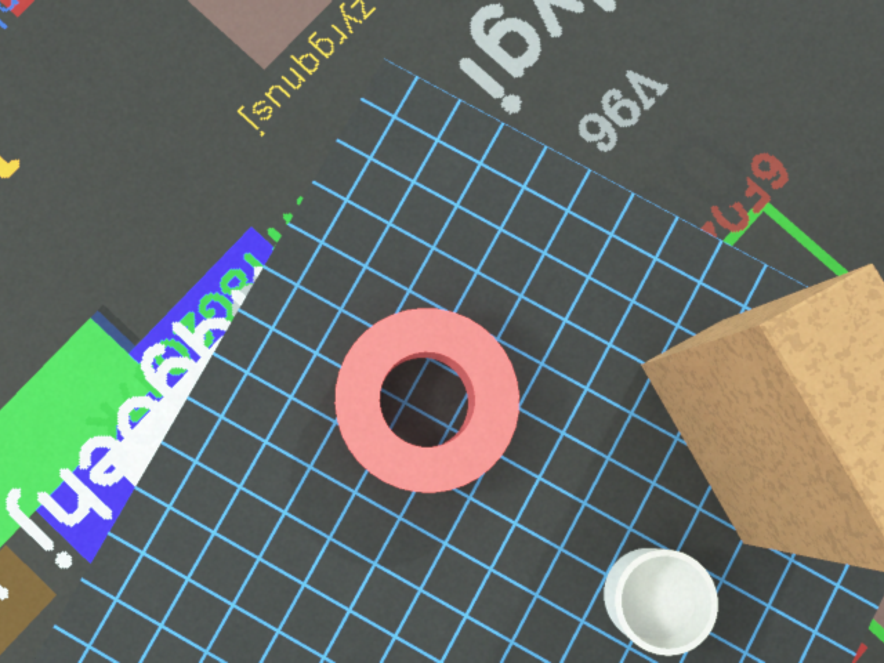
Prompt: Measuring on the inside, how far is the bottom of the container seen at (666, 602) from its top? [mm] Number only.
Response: 14

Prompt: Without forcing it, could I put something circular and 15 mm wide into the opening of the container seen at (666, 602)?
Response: Yes

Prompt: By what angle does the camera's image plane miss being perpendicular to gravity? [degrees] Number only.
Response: 9

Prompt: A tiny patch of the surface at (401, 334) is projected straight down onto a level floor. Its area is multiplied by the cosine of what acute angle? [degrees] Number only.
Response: 0

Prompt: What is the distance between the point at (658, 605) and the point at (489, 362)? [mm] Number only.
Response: 101

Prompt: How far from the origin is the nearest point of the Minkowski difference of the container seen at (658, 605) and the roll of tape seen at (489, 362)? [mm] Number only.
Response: 55

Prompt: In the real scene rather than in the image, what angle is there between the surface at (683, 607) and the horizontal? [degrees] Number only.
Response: 0

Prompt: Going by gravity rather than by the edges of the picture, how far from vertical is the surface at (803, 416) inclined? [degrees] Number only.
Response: 0

